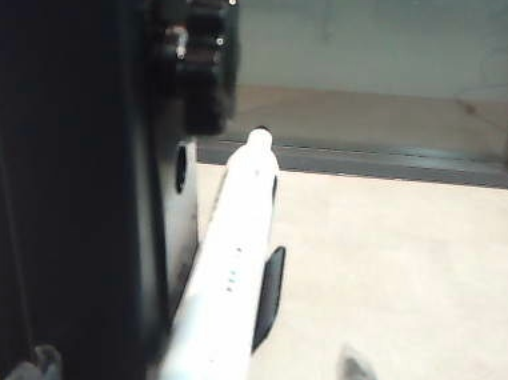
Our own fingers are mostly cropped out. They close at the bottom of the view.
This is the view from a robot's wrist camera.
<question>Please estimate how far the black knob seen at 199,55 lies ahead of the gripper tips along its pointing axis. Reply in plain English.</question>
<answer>Approximately 1.8 centimetres.</answer>
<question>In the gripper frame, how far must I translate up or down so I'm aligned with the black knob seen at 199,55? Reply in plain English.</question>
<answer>I'd say 4.6 centimetres up.</answer>
